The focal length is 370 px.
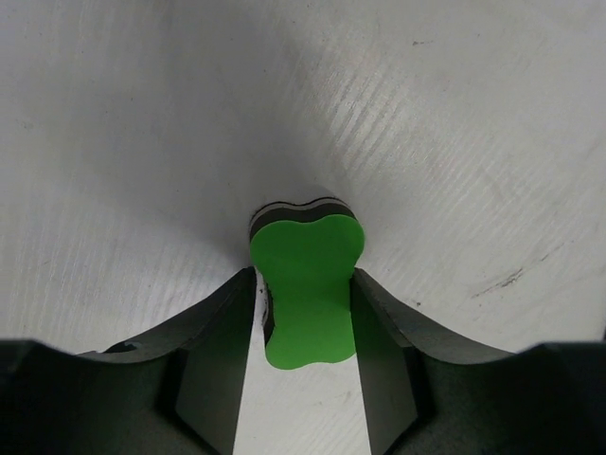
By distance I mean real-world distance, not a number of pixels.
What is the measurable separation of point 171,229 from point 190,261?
0.01m

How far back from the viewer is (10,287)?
136mm

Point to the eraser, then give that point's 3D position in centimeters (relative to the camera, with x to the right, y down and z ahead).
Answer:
(305, 294), at (0.0, 2.3, 14.0)

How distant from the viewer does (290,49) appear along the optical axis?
0.11m

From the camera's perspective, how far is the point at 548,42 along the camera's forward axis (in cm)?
11.9

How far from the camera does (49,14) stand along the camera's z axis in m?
0.10

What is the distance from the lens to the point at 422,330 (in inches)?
3.35

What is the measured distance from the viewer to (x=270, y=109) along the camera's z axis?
4.64 inches

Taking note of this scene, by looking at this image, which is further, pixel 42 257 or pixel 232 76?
pixel 42 257

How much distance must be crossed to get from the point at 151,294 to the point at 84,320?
1.18 inches

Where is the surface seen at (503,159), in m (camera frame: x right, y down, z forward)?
(0.074, -0.028, 0.138)

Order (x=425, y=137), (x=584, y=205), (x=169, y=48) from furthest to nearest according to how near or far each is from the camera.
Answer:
(x=584, y=205), (x=425, y=137), (x=169, y=48)

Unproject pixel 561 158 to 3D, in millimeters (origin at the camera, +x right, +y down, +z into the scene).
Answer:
(99, -29, 141)

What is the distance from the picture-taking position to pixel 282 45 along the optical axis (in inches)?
4.31

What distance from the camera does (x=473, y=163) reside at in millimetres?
137

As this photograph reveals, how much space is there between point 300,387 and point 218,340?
113 mm

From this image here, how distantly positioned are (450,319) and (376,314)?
0.322 feet

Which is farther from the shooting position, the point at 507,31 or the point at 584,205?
the point at 584,205
